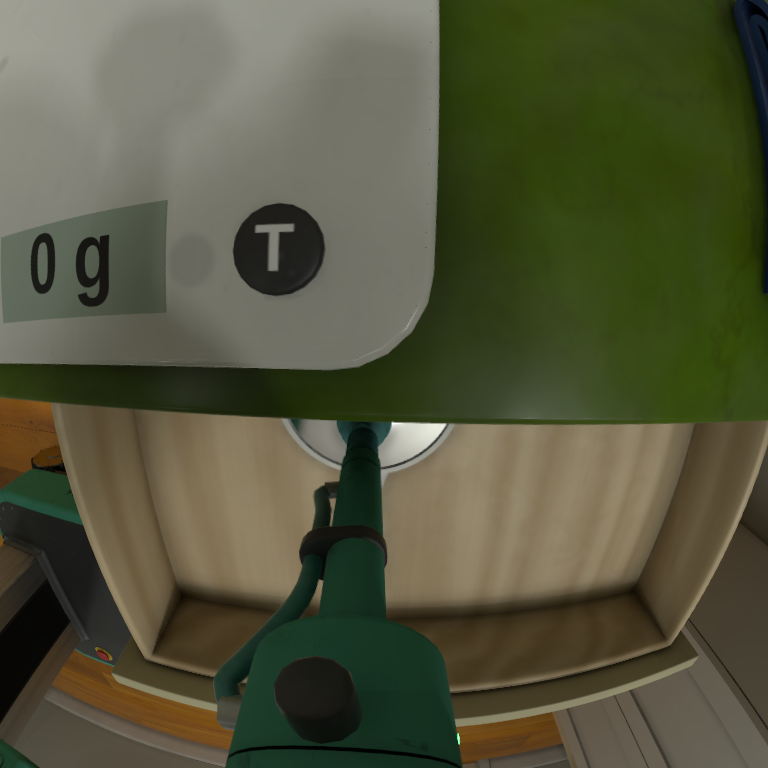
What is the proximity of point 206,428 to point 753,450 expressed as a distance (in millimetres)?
384

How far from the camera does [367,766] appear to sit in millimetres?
36

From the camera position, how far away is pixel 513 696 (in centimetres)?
21.7

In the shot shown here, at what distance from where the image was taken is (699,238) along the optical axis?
8.6 centimetres

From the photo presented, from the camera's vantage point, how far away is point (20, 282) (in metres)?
0.07

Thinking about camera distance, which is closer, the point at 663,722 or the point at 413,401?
the point at 413,401

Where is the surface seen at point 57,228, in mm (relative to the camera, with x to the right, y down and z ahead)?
(-79, -37, 66)

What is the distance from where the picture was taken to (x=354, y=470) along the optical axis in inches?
6.06

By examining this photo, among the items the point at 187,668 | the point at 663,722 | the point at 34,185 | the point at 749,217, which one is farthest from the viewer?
the point at 663,722

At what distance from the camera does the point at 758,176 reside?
78mm

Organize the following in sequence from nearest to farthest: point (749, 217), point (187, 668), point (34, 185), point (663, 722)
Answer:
point (34, 185), point (749, 217), point (187, 668), point (663, 722)

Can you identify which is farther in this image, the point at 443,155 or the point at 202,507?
the point at 202,507

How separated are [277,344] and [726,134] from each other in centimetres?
15.6

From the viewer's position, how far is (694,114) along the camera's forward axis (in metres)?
0.07

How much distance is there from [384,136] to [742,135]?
132mm

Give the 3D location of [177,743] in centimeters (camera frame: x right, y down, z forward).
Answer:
(-98.4, 171.2, 110.5)

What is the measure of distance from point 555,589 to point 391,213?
34.4 cm

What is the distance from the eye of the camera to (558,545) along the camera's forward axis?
0.908 ft

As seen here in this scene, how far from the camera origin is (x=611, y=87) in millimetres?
74

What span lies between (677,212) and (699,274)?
20 mm

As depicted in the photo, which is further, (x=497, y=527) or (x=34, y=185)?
(x=497, y=527)

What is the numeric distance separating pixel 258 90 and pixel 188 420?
0.747 ft

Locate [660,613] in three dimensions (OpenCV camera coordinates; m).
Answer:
(0.252, 0.209, 0.250)
